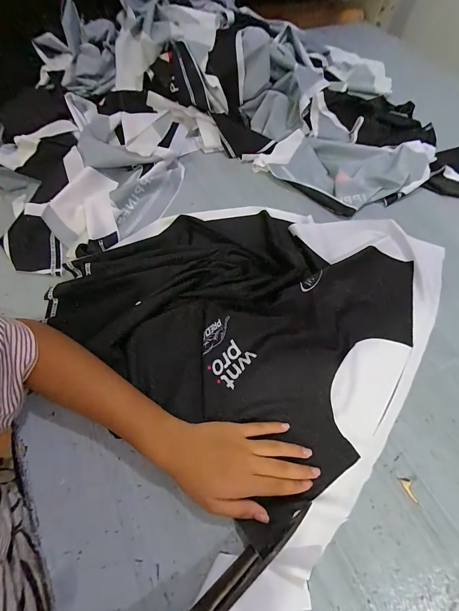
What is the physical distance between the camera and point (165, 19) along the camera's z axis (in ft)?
1.705

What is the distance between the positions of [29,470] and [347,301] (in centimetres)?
44.5

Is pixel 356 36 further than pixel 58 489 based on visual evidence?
Yes

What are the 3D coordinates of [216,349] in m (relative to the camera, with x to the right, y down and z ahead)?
(-0.018, 0.058, 0.374)

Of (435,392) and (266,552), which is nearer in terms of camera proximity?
(266,552)

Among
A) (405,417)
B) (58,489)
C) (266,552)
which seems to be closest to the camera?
(266,552)

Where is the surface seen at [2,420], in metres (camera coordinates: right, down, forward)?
(-0.239, 0.121, 0.294)

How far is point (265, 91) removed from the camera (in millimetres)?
549

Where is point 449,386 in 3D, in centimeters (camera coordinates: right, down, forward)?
(30.2, 11.1, 38.4)

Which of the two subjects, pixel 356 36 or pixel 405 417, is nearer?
pixel 405 417

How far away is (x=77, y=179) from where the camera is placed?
1.488 feet

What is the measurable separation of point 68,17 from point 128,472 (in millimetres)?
804

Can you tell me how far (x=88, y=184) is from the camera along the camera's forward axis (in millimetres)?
455

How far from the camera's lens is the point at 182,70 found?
19.97 inches

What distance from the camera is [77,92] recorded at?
1.630 ft

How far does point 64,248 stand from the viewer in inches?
17.18

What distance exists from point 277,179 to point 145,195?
0.816ft

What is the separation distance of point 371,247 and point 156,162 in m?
0.405

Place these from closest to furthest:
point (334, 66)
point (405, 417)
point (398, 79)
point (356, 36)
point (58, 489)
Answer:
1. point (58, 489)
2. point (405, 417)
3. point (334, 66)
4. point (356, 36)
5. point (398, 79)

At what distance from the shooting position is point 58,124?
46.2 cm

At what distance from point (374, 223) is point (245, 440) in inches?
16.49

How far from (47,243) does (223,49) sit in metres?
0.481

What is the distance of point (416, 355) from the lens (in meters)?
0.397
